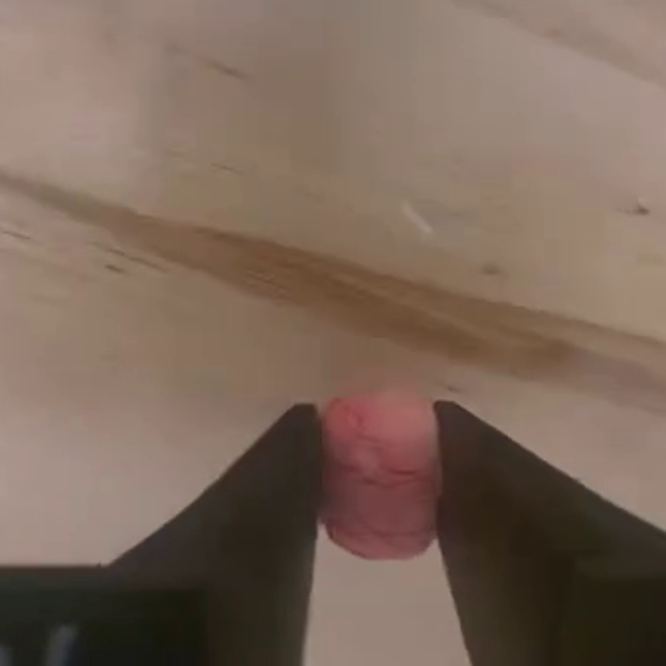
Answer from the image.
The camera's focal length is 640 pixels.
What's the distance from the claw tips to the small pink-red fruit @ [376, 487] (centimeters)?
1.6
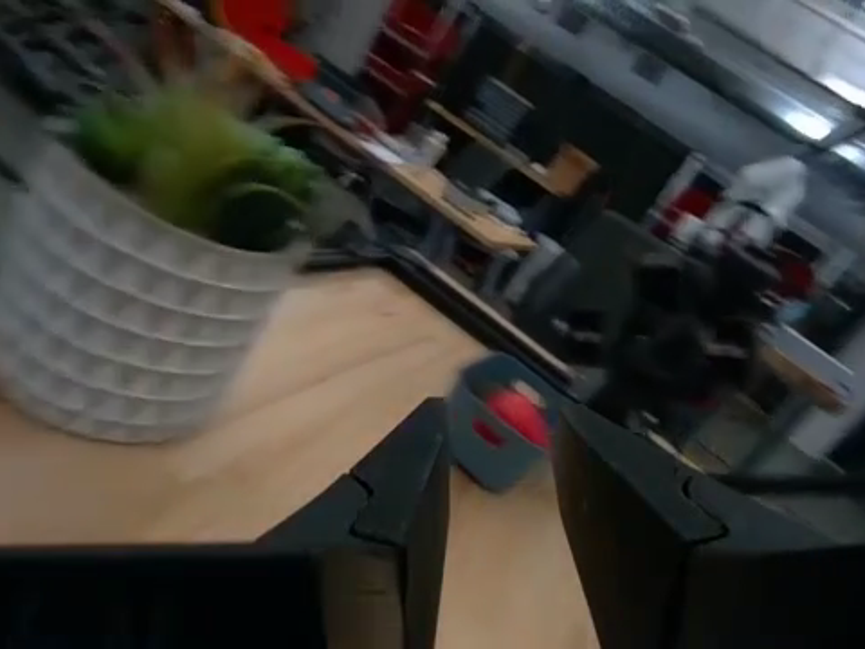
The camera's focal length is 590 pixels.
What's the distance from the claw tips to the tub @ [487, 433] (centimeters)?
35.6
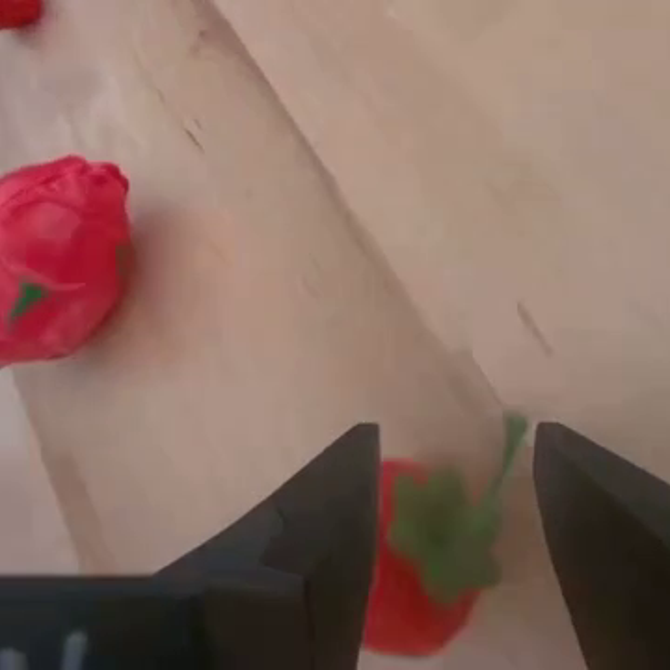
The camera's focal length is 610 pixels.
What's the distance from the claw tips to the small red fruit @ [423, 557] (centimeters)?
4.0
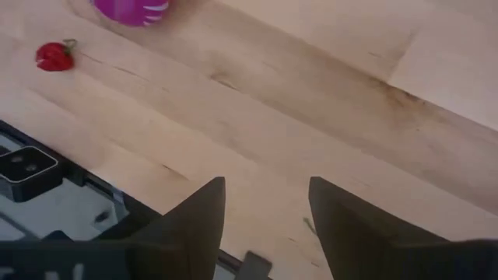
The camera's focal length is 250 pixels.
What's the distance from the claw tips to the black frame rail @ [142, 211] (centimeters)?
20.2
